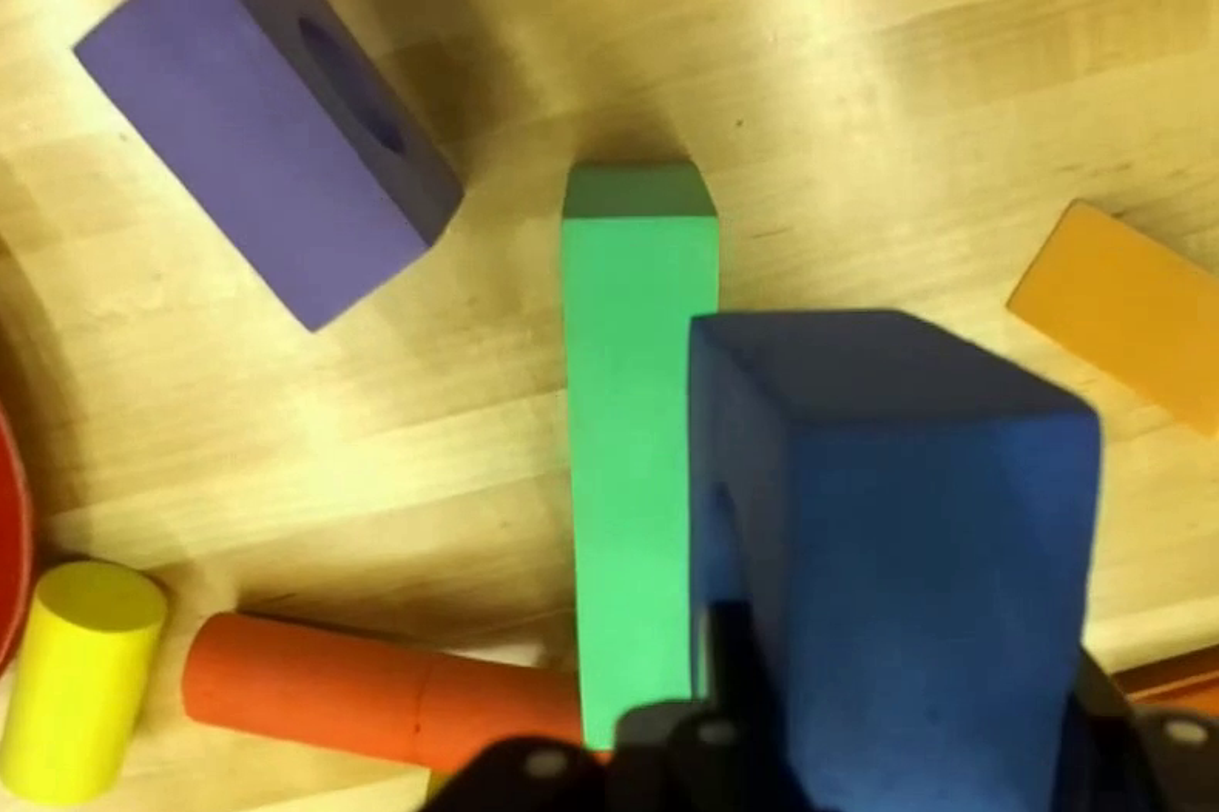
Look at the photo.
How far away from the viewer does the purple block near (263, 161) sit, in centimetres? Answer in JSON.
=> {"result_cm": 24.7}
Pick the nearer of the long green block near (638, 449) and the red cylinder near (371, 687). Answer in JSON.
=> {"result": "long green block"}
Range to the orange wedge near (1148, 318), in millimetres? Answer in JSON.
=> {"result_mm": 324}
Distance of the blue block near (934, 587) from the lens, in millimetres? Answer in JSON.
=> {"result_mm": 132}
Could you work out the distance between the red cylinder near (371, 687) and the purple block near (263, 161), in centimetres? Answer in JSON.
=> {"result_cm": 16.8}
